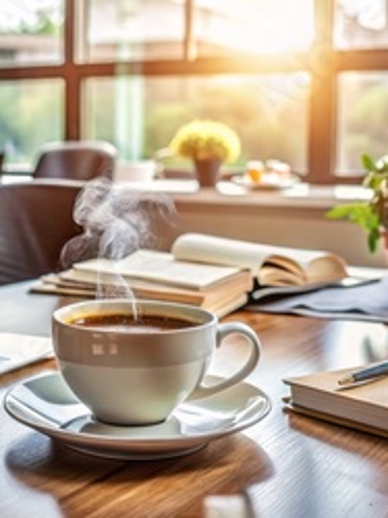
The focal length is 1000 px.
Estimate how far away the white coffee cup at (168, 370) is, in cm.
79.9
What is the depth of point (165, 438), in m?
0.844
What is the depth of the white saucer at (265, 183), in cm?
391.9
